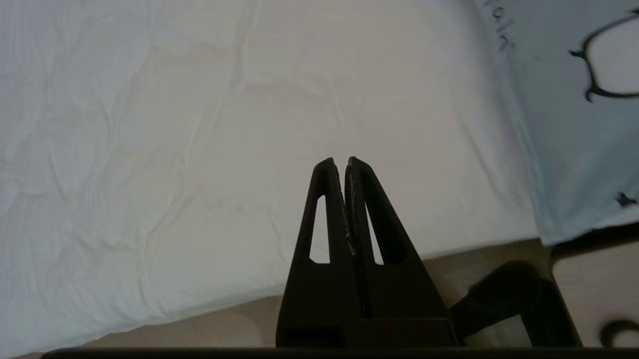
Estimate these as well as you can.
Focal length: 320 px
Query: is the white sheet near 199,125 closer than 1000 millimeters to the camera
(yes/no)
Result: Yes
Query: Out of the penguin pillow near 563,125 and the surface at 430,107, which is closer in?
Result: The penguin pillow near 563,125
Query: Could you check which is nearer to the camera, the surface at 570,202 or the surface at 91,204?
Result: The surface at 570,202
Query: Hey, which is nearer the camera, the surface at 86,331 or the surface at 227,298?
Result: The surface at 227,298
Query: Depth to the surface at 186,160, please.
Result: Approx. 559 millimeters
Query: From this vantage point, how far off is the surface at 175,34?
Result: Approx. 575 millimeters
